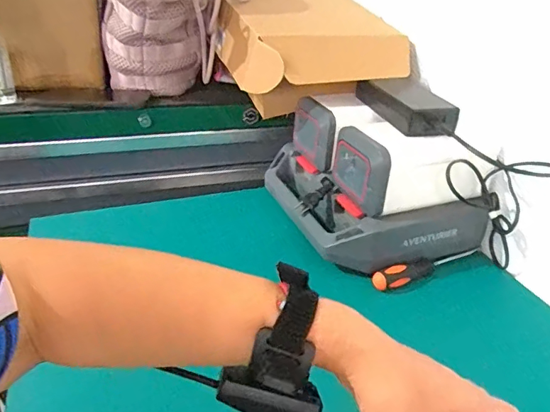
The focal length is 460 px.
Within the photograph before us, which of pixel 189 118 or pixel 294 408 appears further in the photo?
pixel 189 118

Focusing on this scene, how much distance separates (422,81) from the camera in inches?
29.08

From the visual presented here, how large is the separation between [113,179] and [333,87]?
401mm

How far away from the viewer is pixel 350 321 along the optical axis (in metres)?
0.28

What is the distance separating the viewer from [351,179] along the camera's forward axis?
61.5 centimetres

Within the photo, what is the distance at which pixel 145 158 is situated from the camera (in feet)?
2.60

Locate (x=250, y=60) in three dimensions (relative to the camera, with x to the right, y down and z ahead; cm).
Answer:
(-3.6, -21.2, 66.6)

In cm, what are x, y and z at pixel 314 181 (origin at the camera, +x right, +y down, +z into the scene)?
(6.1, -3.7, 69.6)

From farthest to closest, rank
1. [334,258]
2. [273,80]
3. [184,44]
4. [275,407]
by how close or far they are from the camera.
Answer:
1. [184,44]
2. [273,80]
3. [334,258]
4. [275,407]

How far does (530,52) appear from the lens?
132.6 cm

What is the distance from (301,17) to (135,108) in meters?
0.32

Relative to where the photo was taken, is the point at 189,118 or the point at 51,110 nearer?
the point at 51,110

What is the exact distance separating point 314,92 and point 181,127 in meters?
0.24

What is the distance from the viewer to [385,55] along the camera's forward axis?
67.2cm

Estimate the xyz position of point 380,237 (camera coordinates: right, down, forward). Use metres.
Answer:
(0.131, 0.038, 0.567)

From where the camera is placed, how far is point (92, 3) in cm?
72.3

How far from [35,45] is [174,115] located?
0.24 m

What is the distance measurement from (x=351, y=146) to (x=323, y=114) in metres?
0.09

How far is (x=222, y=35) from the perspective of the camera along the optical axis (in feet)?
2.50

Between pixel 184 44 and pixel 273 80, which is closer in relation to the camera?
pixel 273 80

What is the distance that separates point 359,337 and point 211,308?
0.296ft

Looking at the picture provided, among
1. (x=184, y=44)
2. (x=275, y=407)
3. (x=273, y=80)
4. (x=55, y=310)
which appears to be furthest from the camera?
(x=184, y=44)

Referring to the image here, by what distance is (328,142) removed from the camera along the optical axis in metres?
0.66
